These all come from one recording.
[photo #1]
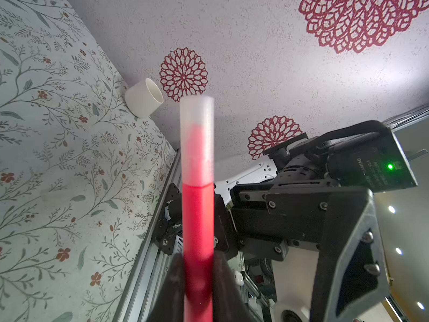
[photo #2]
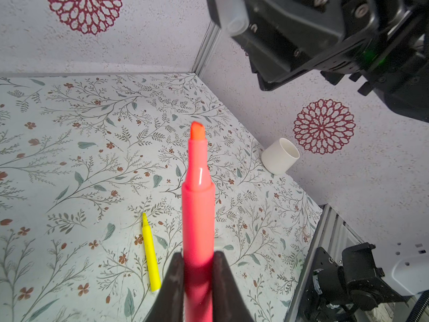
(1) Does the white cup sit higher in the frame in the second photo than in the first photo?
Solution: no
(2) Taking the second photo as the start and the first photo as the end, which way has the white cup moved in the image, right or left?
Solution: left
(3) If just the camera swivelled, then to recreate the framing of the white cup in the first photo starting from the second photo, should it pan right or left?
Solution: right
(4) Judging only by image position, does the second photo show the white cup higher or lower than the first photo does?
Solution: lower
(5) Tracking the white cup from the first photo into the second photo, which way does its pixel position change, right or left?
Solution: right
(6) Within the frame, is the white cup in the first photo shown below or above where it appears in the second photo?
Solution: above
